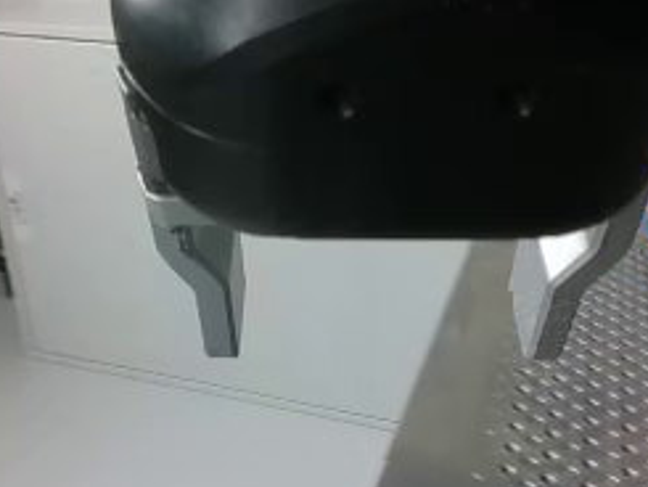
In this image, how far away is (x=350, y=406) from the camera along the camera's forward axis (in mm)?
1561

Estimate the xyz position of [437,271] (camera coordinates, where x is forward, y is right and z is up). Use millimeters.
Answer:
(1385, 196, -48)

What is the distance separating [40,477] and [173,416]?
10.87 inches

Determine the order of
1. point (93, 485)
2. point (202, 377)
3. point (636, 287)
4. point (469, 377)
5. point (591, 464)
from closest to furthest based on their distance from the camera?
point (591, 464) < point (469, 377) < point (636, 287) < point (93, 485) < point (202, 377)

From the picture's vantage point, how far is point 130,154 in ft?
4.833

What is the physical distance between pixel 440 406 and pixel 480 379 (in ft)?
0.133

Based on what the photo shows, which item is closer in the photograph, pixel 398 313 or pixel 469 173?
pixel 469 173

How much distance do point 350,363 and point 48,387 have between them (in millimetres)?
648

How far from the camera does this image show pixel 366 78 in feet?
0.264

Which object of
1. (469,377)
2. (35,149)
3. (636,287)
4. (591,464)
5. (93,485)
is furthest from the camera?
(35,149)

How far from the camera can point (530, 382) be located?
0.496m

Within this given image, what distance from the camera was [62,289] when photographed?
1.661 metres

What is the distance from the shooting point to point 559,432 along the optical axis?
1.476 ft

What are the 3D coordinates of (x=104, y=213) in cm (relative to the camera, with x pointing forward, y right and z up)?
(154.5, -42.1, 5.8)

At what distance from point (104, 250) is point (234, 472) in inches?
19.88

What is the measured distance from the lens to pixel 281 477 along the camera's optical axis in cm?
143.4

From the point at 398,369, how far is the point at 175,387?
493 millimetres

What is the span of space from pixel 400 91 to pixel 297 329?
4.762 feet

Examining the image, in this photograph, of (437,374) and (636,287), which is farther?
(636,287)

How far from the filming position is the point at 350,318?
1477 millimetres

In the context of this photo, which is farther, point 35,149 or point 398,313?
point 35,149

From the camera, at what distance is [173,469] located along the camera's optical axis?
4.746 feet

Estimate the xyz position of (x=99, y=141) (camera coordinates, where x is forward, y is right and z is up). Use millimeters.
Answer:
(1481, -411, 185)
